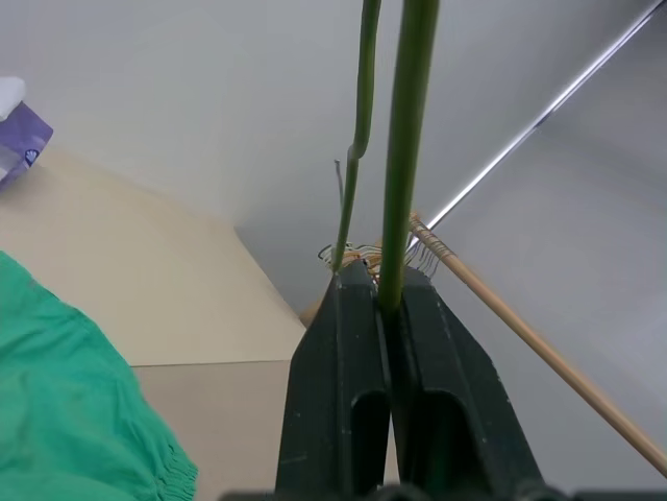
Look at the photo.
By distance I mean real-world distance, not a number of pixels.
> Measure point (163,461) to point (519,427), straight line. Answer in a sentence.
From point (163,461) to point (519,427) it is 31.4 centimeters.
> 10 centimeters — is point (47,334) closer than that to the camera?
No.
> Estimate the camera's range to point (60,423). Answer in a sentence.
The range from the camera to point (60,423) is 26.2 centimeters.
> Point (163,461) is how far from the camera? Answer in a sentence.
Point (163,461) lies at roughly 30.3 centimeters from the camera.
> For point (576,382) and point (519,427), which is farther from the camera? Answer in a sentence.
In this photo, of point (576,382) and point (519,427), the more distant one is point (576,382).
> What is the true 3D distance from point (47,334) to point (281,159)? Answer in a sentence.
The 3D distance between point (47,334) and point (281,159) comes to 58.6 centimeters.
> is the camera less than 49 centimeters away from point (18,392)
Yes.
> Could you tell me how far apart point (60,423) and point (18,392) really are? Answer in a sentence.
A string stretched from point (60,423) to point (18,392) would measure 3.3 centimeters.
